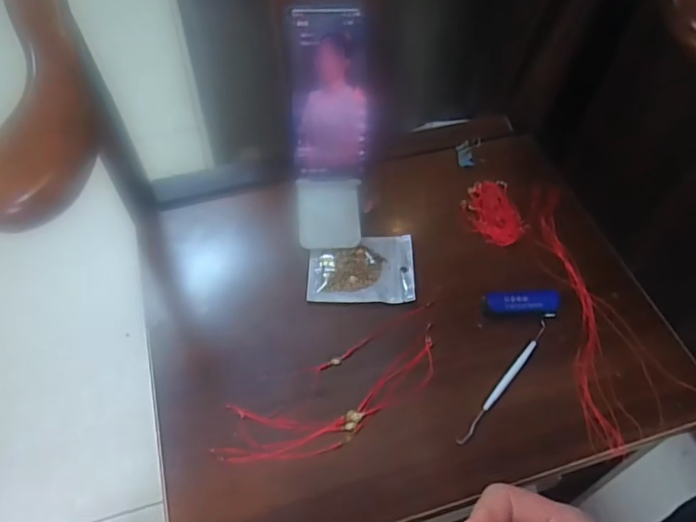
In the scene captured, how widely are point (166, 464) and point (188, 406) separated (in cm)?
4.9

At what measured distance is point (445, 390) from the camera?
1.593 ft

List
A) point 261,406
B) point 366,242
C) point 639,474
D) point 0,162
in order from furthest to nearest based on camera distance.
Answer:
point 639,474, point 366,242, point 261,406, point 0,162

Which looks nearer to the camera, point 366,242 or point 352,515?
point 352,515

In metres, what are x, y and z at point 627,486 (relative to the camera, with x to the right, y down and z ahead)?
(0.431, 0.348, 0.842)

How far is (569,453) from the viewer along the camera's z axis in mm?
462

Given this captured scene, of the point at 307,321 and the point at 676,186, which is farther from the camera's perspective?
the point at 676,186

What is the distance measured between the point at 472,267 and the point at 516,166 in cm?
15.5

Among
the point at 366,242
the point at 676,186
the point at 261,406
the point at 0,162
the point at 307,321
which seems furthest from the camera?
the point at 676,186

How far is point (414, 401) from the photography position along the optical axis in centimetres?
47.8

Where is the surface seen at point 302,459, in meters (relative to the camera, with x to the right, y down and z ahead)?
(-0.037, 0.163, 0.449)

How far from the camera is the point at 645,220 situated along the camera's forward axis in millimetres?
810

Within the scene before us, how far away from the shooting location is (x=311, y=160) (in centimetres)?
55.1

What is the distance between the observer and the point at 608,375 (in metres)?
0.494

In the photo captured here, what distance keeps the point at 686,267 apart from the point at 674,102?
227 millimetres

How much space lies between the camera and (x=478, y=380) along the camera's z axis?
19.26 inches

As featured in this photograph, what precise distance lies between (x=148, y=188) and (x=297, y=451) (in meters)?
0.321

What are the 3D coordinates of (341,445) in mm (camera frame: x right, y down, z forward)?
(-5, 154, 457)

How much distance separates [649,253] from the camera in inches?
32.17

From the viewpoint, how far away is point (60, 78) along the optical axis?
0.325m

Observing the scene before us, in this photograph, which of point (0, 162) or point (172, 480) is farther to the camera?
point (172, 480)

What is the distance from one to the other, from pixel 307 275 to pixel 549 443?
27.2cm

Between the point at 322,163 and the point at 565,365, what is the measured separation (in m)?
0.300
